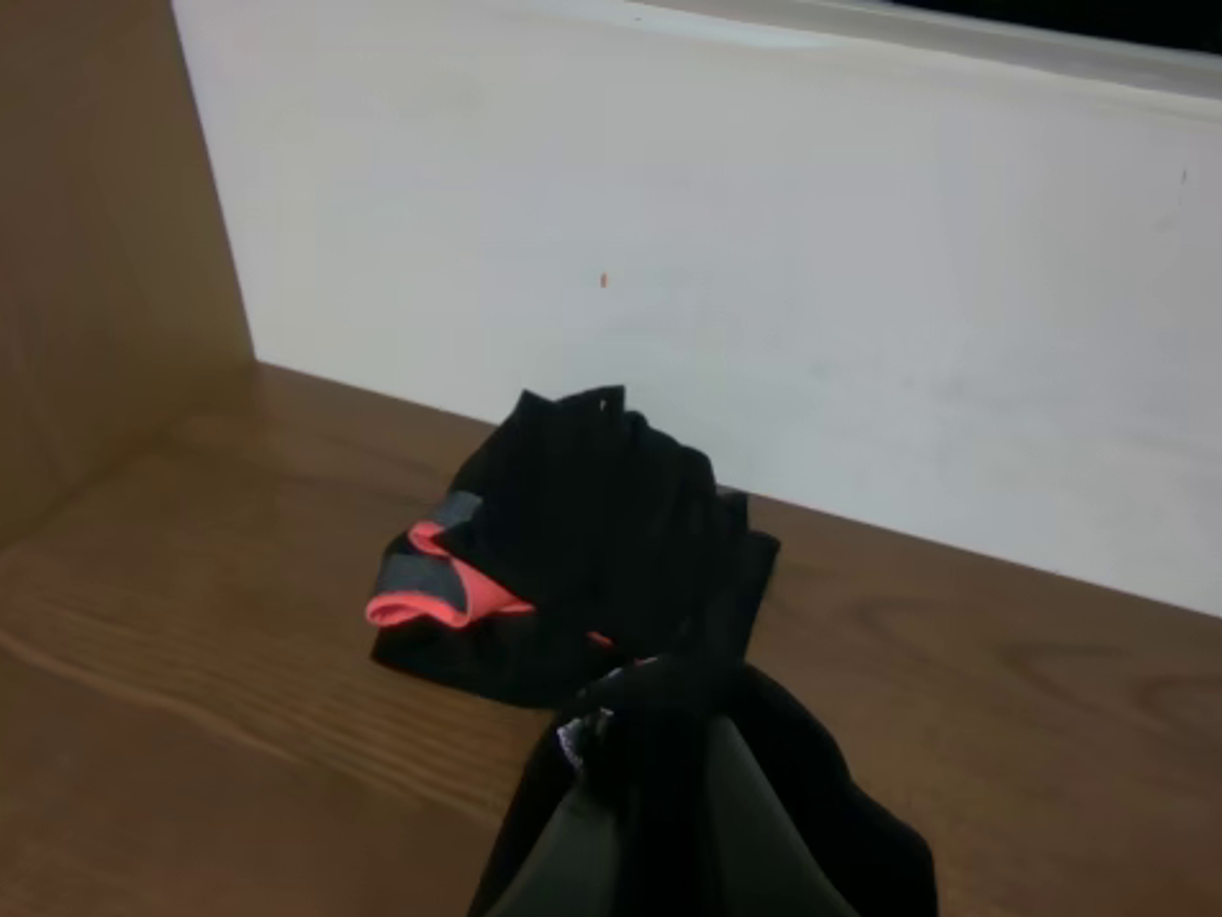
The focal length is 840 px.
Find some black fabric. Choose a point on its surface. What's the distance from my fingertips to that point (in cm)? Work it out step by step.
Where the fingertips would meet: pixel (642, 758), depth ≈ 9.5 cm
Black fabric: pixel (607, 530), depth ≈ 52.0 cm
Ahead = object depth − fingertip depth = 52.0 − 9.5 = 42.5 cm
Right of the fingertips ≈ -2.6 cm
Down from the fingertips ≈ 0.8 cm
Straight-line distance = √(ahead² + right² + down²) = √(42.5² + (-2.6)² + 0.8²) = 42.6 cm
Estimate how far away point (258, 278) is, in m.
0.757
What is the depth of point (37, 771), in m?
0.477
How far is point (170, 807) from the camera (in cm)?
46.8
